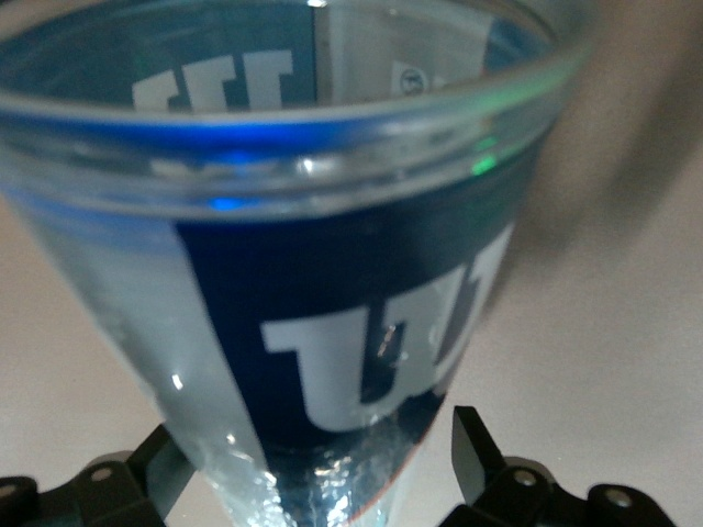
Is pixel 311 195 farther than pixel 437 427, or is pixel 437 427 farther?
pixel 437 427

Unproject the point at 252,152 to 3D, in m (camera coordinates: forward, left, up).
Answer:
(0.114, 0.028, 0.031)

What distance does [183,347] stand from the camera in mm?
136

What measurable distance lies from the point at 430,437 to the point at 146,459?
0.162 m

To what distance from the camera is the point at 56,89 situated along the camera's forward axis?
0.374 feet

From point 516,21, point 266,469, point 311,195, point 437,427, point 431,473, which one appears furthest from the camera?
point 431,473

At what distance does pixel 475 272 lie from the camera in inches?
5.47

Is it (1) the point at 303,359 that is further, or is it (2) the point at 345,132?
(1) the point at 303,359

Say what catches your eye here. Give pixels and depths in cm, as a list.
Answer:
- can [330, 275]: 12.4 cm

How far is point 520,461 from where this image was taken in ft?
0.393

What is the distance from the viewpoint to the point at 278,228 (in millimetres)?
119

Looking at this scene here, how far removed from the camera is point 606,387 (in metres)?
0.186

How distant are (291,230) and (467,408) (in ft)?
0.278

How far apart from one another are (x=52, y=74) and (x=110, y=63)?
0.016 m

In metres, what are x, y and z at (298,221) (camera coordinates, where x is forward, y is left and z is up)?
(0.119, 0.016, 0.013)

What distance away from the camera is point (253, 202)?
118mm

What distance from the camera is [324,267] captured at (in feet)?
0.404

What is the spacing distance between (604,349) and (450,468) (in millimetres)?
146
